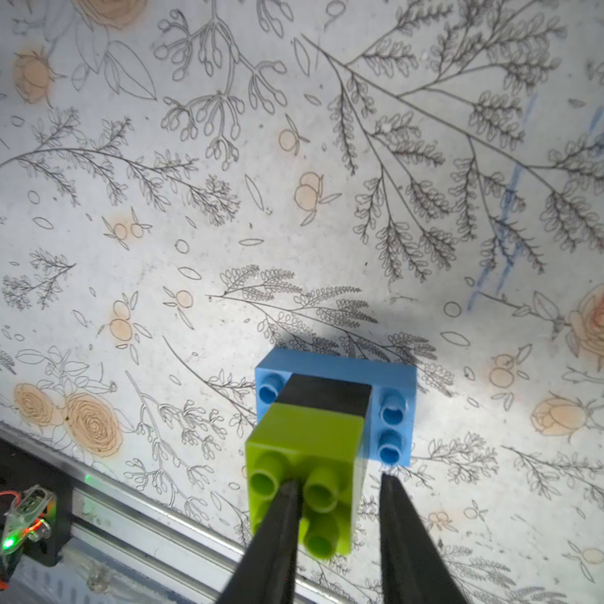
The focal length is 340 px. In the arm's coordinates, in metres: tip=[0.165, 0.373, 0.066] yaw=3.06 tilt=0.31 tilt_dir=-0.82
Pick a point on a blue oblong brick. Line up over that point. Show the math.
Blue oblong brick: pixel (333, 366)
Going straight down, the gripper lands at: (341, 495)
Error right in the picture ≈ -0.013 m
Error up in the picture ≈ 0.016 m
Picture right, in the arm's axes = (cos(yaw), sin(yaw)) = (cos(3.06), sin(3.06)) = (-0.997, 0.082)
Picture up, in the arm's axes = (-sin(yaw), cos(yaw)) = (-0.082, -0.997)
Move = error right × picture right + error up × picture up = -0.013 × (-0.997, 0.082) + 0.016 × (-0.082, -0.997) = (0.012, -0.017) m
Target = tip + move = (0.165, 0.373) + (0.012, -0.017) = (0.177, 0.356) m
Length of the move = √(0.012² + (-0.017)²) = 0.021 m
Lined up before moving (within 0.02 m)? 0.021 ≥ 0.02, so no
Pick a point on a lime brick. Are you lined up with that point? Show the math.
Lime brick: pixel (306, 435)
Going straight down, the gripper lands at: (341, 495)
Error right in the picture ≈ -0.012 m
Error up in the picture ≈ 0.013 m
Picture right, in the arm's axes = (cos(yaw), sin(yaw)) = (cos(3.06), sin(3.06)) = (-0.997, 0.082)
Picture up, in the arm's axes = (-sin(yaw), cos(yaw)) = (-0.082, -0.997)
Move = error right × picture right + error up × picture up = -0.012 × (-0.997, 0.082) + 0.013 × (-0.082, -0.997) = (0.011, -0.014) m
Target = tip + move = (0.165, 0.373) + (0.011, -0.014) = (0.176, 0.359) m
Length of the move = √(0.011² + (-0.014)²) = 0.018 m
Lined up (within 0.02 m)? 0.018 < 0.02, so yes
